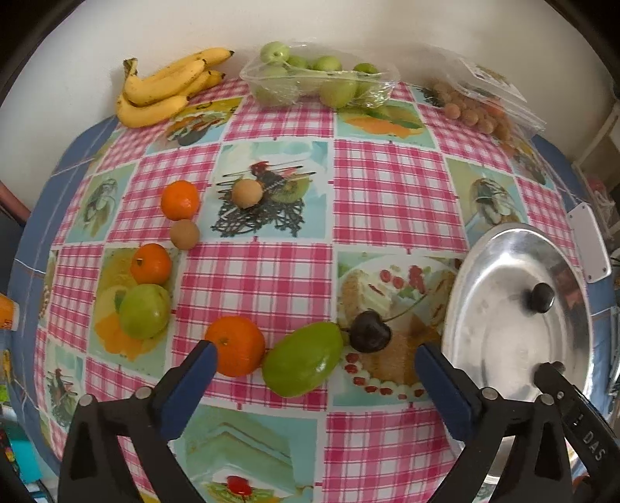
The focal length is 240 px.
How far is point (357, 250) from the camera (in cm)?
18.3
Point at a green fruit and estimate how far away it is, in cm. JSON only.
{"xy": [304, 360], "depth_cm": 12.8}
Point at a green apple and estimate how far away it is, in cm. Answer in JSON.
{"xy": [144, 312], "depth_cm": 13.7}
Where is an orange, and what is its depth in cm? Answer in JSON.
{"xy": [236, 350], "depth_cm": 12.8}
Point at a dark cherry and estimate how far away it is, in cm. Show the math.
Location: (370, 331)
Endpoints: (352, 347), (384, 321)
Size in the image = √((384 - 352)² + (347 - 321)²) = 41 px
True size ≈ 2.6 cm
Depth = focal length × true size / size in the image = 240 × 2.6 / 41 = 15.2 cm
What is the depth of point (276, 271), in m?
0.18
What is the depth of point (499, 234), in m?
0.15
